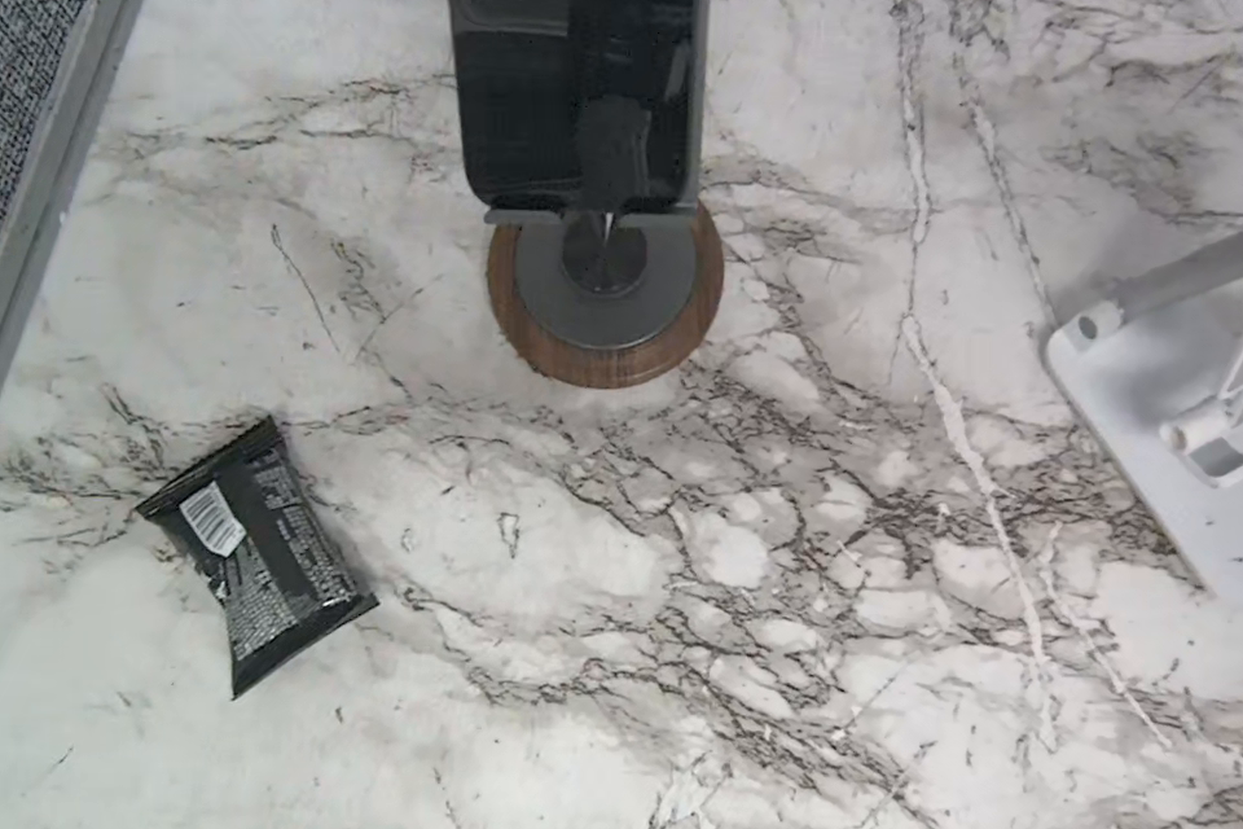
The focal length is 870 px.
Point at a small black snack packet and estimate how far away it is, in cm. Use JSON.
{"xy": [228, 511], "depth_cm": 30.0}
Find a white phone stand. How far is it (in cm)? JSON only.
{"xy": [1212, 430], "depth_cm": 28.3}
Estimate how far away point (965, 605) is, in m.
0.312
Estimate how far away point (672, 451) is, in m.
0.329
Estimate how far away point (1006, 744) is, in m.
0.300
